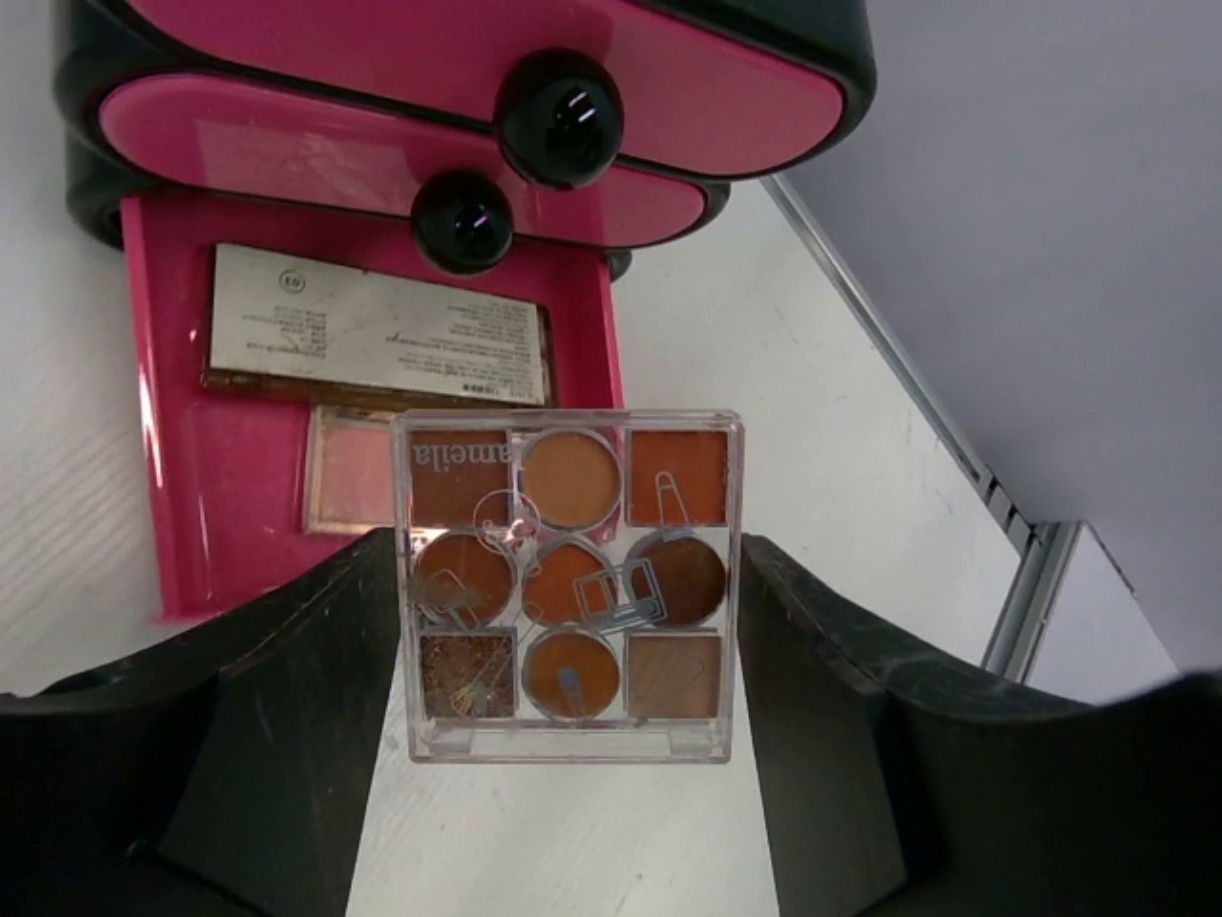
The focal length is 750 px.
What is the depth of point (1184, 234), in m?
0.398
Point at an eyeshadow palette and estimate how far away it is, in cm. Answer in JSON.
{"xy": [569, 535], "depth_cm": 13.9}
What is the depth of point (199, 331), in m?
0.242
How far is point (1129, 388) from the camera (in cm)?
47.6
